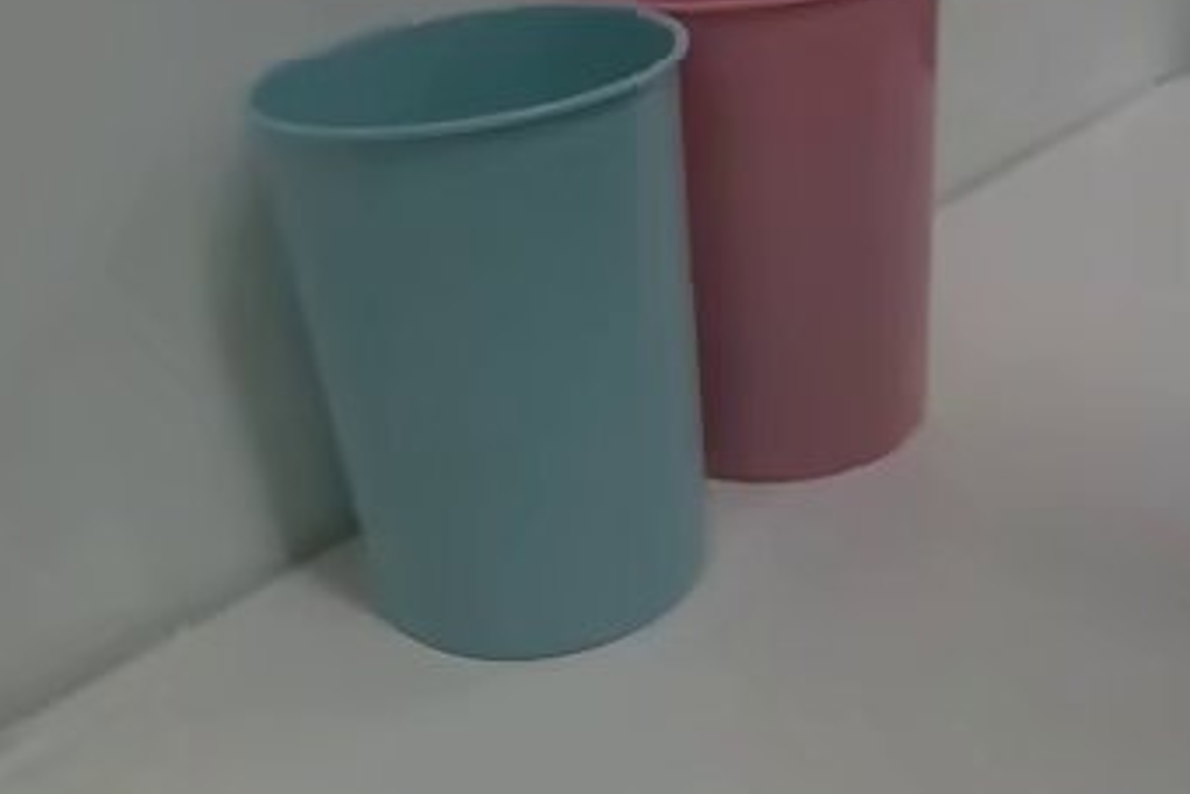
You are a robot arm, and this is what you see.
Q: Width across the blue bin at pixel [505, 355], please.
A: 147mm.
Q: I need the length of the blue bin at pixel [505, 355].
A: 267mm.
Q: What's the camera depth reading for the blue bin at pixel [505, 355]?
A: 488mm.
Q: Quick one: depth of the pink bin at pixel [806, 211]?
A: 581mm.
